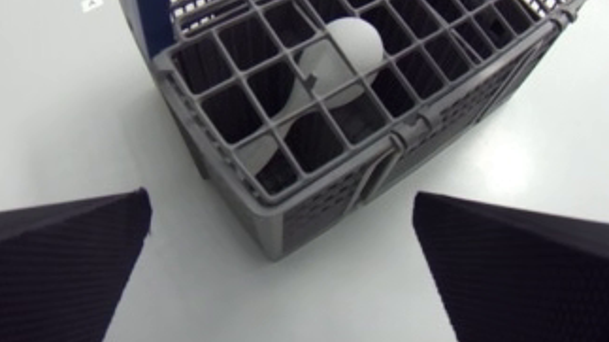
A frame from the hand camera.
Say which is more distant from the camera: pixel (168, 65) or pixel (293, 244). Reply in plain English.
Comparing pixel (168, 65) with pixel (293, 244), the object at greater depth is pixel (293, 244).
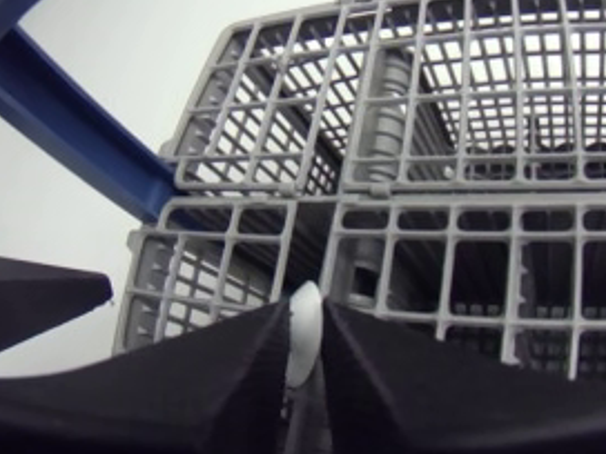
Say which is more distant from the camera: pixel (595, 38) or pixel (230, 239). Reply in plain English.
Comparing pixel (595, 38) with pixel (230, 239), the object at greater depth is pixel (595, 38).
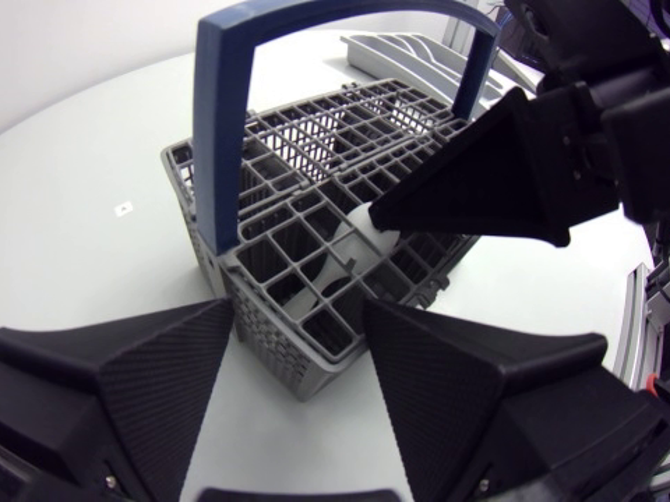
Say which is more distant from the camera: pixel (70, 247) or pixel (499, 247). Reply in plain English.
Comparing pixel (70, 247) with pixel (499, 247), the object at greater depth is pixel (499, 247).
